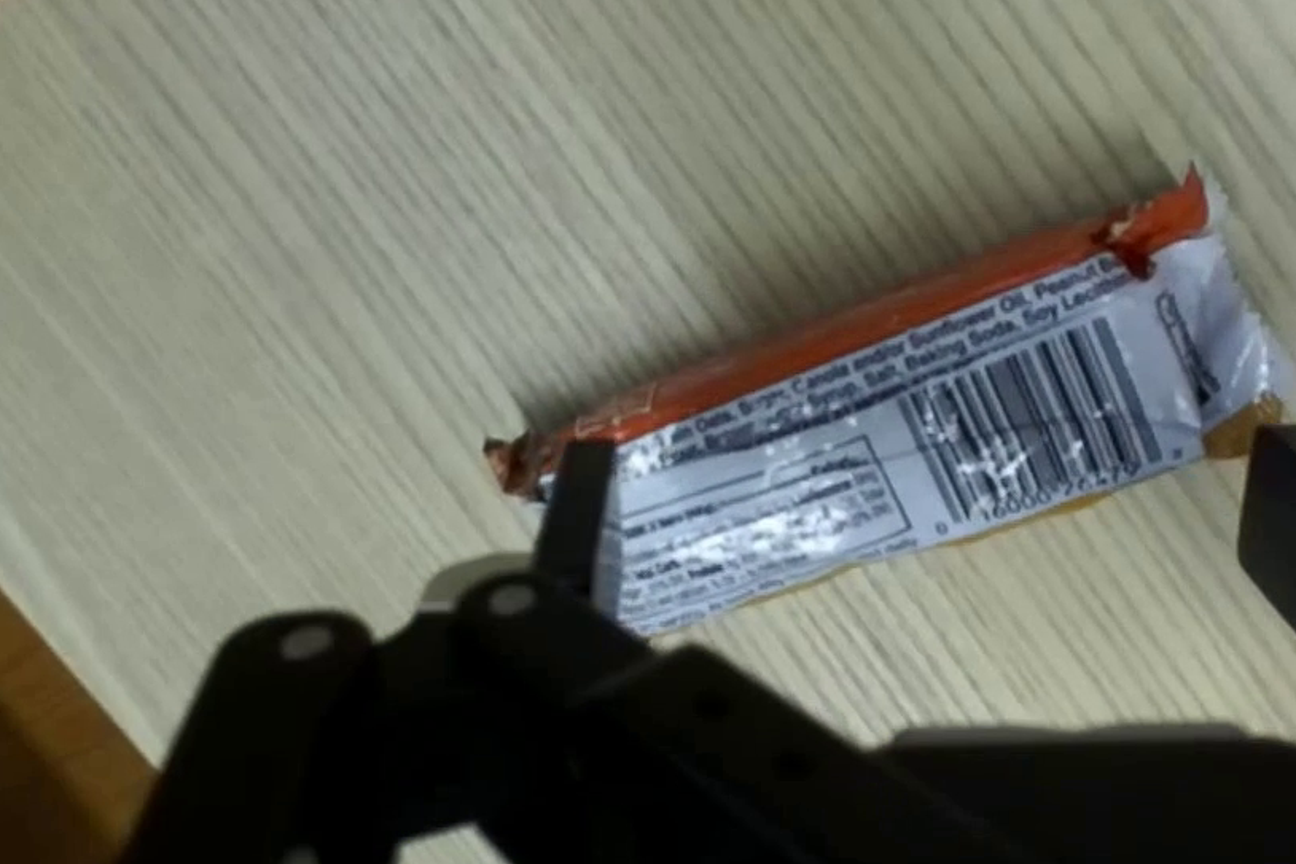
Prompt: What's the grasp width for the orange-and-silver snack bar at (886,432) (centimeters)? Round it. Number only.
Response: 4

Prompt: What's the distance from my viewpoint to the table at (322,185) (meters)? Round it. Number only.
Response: 0.20

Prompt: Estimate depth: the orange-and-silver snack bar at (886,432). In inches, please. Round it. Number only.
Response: 7

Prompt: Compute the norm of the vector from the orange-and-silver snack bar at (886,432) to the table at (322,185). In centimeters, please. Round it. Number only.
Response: 11

